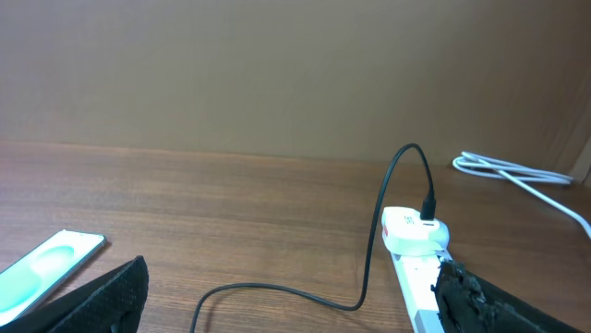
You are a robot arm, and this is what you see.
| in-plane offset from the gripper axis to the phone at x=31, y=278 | 27.4 centimetres to the left, then 16.5 centimetres down |
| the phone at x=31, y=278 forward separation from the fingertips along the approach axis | 16.0 centimetres |
